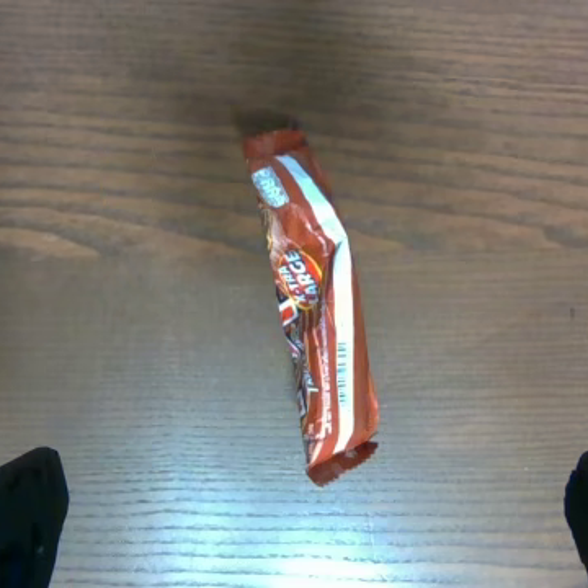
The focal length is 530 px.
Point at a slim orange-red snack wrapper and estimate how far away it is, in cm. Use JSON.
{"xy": [311, 255], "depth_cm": 25.8}
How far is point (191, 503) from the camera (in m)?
0.274
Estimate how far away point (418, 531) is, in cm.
28.4
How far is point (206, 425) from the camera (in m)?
0.276
